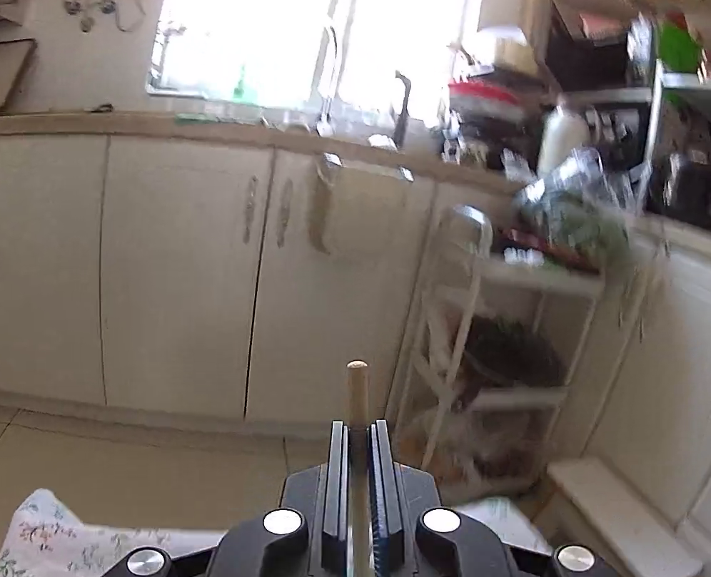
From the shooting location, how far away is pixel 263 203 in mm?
919

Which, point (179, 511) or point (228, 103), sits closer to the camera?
point (179, 511)

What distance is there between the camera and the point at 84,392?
0.94 metres

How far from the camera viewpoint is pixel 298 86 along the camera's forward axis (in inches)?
54.78

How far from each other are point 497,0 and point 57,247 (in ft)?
5.61

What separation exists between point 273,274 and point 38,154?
621 millimetres

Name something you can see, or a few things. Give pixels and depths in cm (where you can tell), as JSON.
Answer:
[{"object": "white shelf rack", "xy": [521, 399], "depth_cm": 91.1}, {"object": "wooden chopstick", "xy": [356, 389]}]

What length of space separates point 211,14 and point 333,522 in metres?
1.61

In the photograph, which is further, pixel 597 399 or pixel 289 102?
pixel 289 102

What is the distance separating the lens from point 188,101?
4.259 ft

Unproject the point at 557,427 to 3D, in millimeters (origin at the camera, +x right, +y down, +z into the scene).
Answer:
(518, 346, 996)

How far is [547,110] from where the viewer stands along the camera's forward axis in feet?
4.15

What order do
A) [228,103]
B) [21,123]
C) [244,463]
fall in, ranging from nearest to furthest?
[21,123] < [244,463] < [228,103]

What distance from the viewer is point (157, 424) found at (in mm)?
1024

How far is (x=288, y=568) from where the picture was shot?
0.07 metres

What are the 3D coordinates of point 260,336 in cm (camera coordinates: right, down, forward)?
(-22.2, 11.0, 100.7)

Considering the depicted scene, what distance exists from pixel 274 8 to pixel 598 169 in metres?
1.17

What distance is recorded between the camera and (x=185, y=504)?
83.1cm
